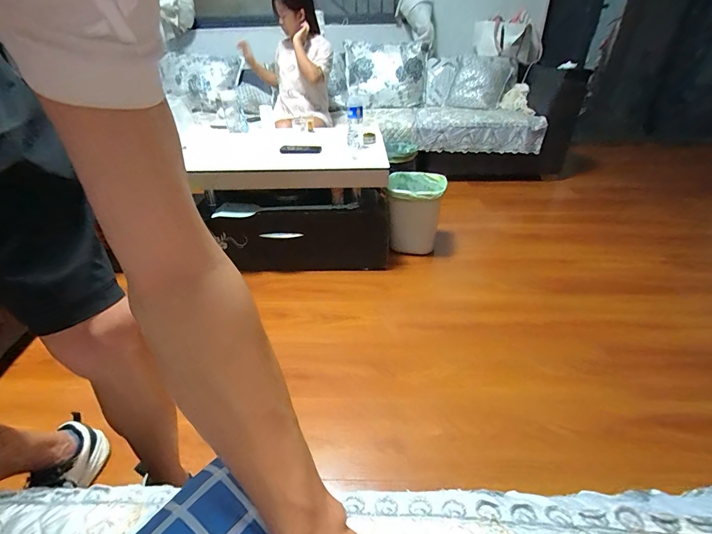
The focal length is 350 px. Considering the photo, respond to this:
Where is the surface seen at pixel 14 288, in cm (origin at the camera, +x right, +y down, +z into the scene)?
(-35.0, 2.2, 35.4)

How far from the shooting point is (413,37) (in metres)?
2.189

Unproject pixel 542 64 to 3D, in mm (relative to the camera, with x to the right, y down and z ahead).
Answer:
(1111, -1204, 2051)

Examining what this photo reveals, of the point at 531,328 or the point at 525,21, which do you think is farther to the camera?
the point at 525,21

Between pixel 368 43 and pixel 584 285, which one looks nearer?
pixel 584 285

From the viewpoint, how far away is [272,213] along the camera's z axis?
1.372 meters

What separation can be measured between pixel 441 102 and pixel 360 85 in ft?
1.787

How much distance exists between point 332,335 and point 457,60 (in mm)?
1979

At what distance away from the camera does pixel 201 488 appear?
0.273 meters

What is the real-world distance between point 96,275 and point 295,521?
0.333 meters

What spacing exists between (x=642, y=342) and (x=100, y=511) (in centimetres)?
134.8

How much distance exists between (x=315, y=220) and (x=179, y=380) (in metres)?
1.122

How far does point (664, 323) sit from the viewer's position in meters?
1.123

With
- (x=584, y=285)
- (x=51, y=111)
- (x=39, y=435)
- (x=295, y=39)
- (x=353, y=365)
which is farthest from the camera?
(x=295, y=39)

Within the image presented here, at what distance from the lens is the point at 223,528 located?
0.255 meters

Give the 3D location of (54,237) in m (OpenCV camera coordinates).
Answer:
(-0.318, -0.031, 0.364)

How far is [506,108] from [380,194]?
1246 mm

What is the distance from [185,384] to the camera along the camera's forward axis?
0.241 metres

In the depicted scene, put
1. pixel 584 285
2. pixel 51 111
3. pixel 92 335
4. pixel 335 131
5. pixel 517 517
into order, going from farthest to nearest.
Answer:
pixel 335 131
pixel 584 285
pixel 92 335
pixel 517 517
pixel 51 111

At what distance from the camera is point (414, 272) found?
1.422 m

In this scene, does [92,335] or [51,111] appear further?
[92,335]

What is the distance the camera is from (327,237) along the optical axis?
133.7cm

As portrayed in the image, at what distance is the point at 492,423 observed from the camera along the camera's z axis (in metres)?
0.812
